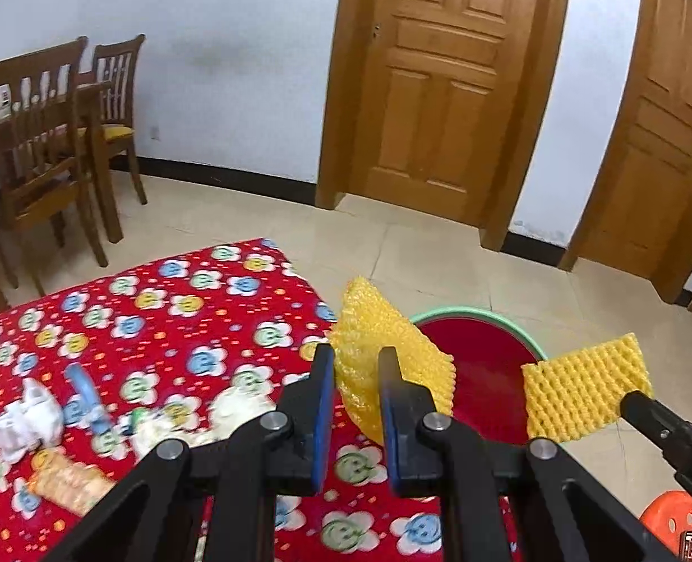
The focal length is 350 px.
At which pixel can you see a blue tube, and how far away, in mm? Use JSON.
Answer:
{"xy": [84, 395], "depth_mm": 236}

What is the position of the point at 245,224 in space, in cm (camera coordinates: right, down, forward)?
(-48.0, -26.6, 158.9)

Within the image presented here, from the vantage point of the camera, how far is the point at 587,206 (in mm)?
1335

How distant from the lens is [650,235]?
1.448 m

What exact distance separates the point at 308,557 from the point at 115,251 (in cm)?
155.8

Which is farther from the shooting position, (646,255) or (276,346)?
(646,255)

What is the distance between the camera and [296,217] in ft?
5.512

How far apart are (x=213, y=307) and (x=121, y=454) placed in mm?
193

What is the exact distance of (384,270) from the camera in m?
1.419

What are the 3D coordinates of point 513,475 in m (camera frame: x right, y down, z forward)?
(0.036, 0.043, 0.061)

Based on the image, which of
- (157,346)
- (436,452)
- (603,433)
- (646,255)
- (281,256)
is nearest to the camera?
(436,452)

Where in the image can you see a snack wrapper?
(68, 482)

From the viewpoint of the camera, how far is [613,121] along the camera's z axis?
107.7 cm

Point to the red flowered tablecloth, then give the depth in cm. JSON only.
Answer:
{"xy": [152, 322], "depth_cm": 33.2}

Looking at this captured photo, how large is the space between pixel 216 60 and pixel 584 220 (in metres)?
2.037

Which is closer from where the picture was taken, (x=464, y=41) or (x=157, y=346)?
(x=157, y=346)

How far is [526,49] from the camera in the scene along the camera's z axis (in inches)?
47.03

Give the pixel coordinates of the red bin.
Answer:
[483, 384]

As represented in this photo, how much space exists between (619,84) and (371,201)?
4.802 ft

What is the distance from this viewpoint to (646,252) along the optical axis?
4.960ft

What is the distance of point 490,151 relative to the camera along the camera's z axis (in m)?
1.556

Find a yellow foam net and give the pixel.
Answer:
(421, 359)
